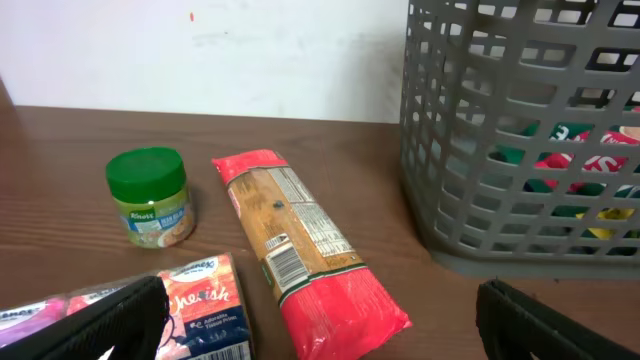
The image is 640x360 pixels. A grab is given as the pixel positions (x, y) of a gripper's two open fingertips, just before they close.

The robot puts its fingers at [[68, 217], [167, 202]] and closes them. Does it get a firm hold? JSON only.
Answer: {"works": false, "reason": "finger_hits_object"}

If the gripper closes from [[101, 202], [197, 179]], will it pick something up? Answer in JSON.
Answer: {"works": true}

